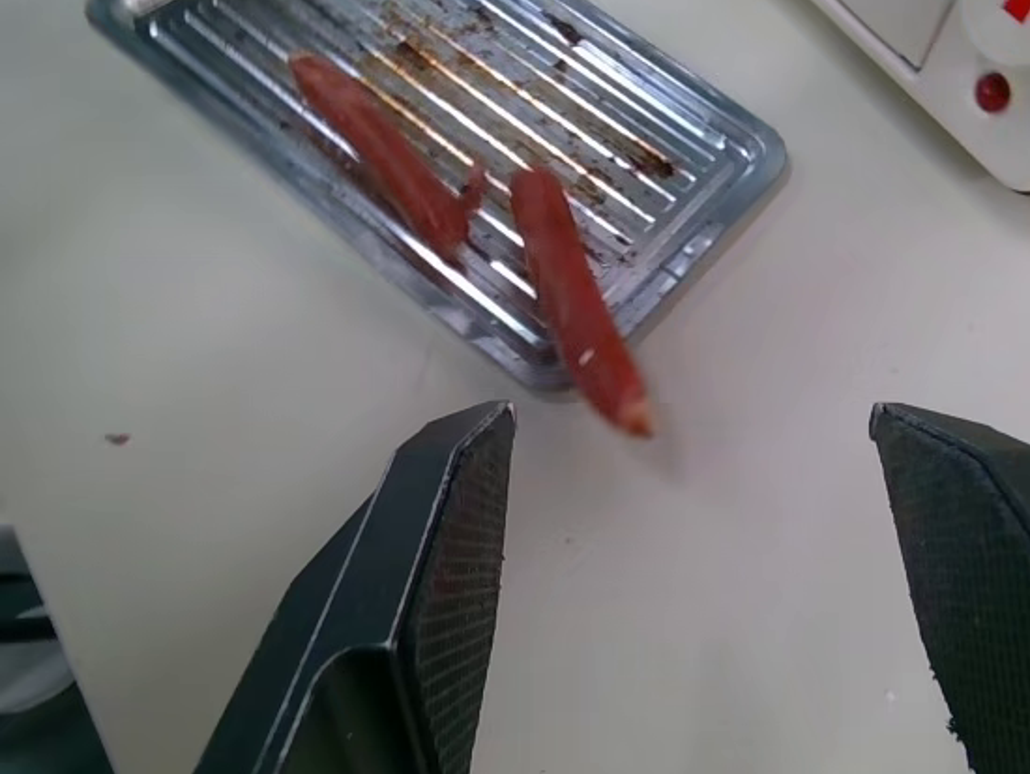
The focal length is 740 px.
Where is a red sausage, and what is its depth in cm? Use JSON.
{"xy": [592, 349], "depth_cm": 21.5}
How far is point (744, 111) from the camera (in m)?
0.287
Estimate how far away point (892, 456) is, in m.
0.096
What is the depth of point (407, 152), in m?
0.257
